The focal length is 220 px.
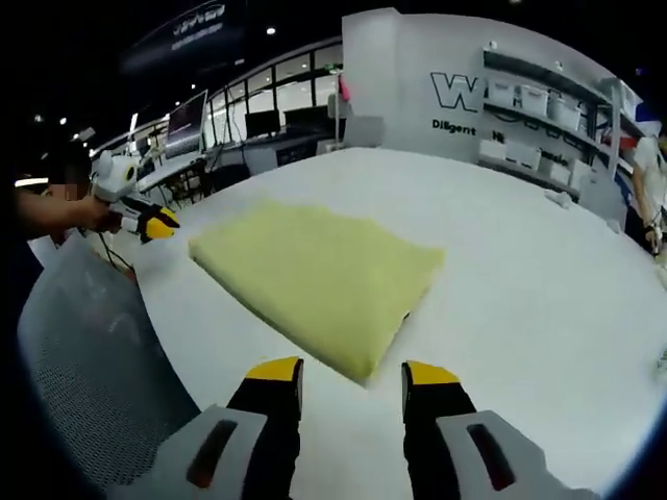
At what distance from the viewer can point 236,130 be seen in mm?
4301

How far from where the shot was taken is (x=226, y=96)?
3.845m

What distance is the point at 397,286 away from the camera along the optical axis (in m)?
0.236

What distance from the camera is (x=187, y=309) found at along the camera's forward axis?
0.215 m

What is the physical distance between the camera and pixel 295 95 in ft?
10.443

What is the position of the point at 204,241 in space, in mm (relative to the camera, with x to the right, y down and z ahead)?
(-251, -34, 335)

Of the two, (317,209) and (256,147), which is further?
(256,147)

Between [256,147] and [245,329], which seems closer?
[245,329]

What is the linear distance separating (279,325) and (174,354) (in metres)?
0.127

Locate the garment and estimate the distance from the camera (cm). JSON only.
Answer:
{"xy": [318, 276], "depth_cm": 25.7}

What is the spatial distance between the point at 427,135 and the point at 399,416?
9.234 ft

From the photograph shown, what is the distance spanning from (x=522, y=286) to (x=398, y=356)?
0.667ft

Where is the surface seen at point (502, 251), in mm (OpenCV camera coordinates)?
(253, -14, 287)

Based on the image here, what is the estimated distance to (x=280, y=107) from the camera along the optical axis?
3471mm

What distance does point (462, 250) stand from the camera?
11.53 inches

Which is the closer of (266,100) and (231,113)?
(266,100)

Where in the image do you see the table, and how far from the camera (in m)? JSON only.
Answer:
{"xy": [522, 281], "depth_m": 0.229}

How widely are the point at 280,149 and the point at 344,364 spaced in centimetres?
233.6

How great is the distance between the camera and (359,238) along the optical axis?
322 millimetres
